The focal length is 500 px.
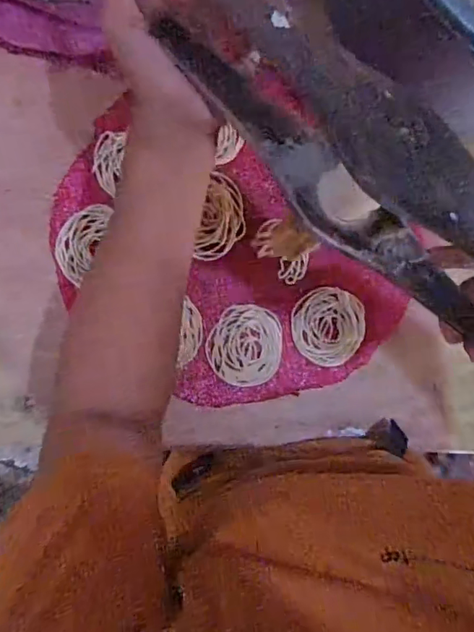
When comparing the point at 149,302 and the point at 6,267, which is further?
the point at 6,267

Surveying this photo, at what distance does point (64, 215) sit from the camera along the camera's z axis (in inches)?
17.37

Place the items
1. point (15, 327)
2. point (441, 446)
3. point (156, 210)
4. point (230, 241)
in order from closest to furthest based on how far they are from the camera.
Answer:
point (156, 210) < point (15, 327) < point (230, 241) < point (441, 446)

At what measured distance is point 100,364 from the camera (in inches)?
14.37

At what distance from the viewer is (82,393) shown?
35.9cm

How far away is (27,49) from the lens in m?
0.435

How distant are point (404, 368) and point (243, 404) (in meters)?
0.177

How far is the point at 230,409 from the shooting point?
1.546ft

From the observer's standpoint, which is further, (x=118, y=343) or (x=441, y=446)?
(x=441, y=446)

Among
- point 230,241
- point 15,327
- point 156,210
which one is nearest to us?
point 156,210

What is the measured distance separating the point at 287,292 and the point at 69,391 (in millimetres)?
228

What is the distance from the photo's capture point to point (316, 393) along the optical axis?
0.495m

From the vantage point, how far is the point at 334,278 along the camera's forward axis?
495 mm

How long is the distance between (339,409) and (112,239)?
282 mm

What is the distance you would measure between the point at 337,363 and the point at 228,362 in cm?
11.2

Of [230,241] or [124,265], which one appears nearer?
[124,265]

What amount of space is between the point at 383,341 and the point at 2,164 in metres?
0.397

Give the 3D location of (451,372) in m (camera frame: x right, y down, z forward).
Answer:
(0.227, 0.059, 0.528)

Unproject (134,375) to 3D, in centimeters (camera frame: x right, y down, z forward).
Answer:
(-7.6, 4.4, 37.0)

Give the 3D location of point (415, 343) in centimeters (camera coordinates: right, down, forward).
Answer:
(18.7, 2.8, 52.1)

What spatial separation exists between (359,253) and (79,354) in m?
0.211

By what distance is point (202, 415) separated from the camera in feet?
1.519

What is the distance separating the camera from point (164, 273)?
365 millimetres
